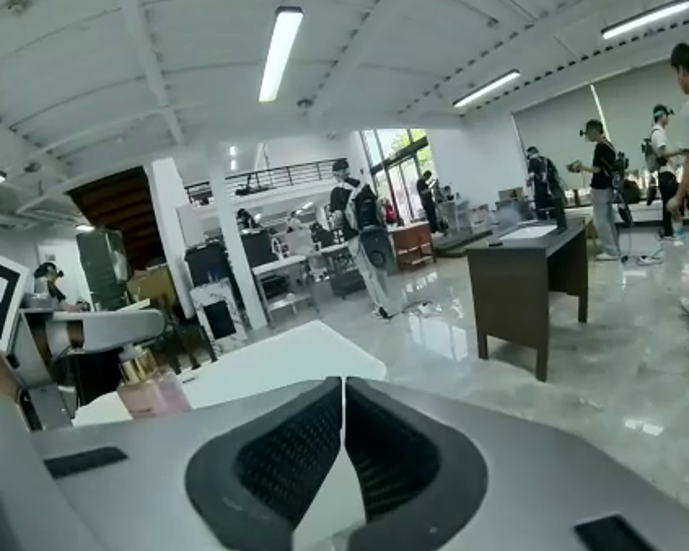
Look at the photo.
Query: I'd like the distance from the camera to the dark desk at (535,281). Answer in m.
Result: 1.018 m
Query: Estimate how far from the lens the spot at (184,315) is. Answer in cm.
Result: 314.7 cm
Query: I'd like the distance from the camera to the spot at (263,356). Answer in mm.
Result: 1129 mm
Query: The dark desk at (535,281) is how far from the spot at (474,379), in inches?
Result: 27.4 in
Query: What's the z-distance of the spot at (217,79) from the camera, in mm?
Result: 1956 mm
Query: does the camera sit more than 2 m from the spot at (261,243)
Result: yes
